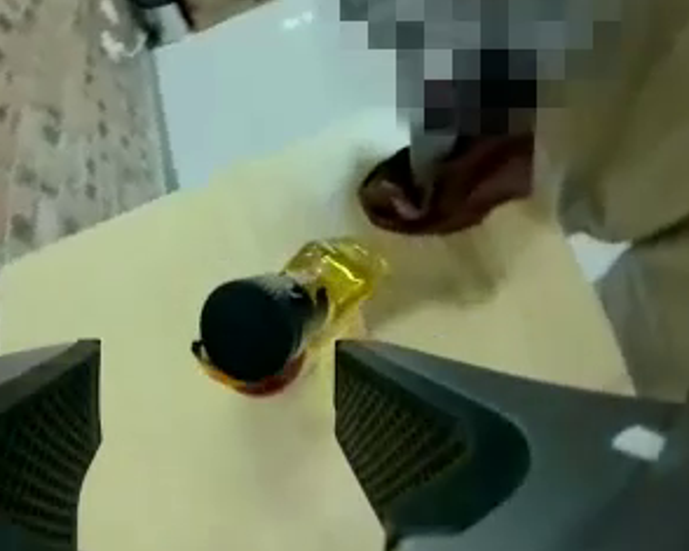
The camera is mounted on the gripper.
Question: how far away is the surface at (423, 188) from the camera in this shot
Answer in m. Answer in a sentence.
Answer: Relative to the camera, the surface at (423, 188) sits at a depth of 0.255 m.

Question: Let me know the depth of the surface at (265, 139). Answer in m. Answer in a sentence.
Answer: From the viewpoint of this photo, the surface at (265, 139) is 1.176 m away.

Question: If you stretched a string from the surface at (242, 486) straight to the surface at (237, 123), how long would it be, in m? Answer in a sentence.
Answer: Measured in 3D, the distance from the surface at (242, 486) to the surface at (237, 123) is 1.201 m.

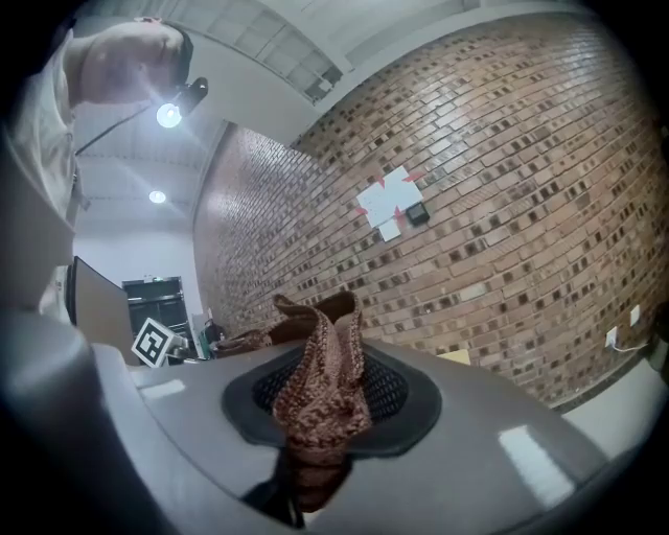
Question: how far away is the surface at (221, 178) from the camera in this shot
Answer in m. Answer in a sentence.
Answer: Relative to the camera, the surface at (221, 178) sits at a depth of 2.512 m.

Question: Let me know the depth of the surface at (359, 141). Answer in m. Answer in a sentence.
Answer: From the viewpoint of this photo, the surface at (359, 141) is 0.833 m away.

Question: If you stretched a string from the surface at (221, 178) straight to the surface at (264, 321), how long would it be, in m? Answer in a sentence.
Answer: Measured in 3D, the distance from the surface at (221, 178) to the surface at (264, 321) is 2.891 m.

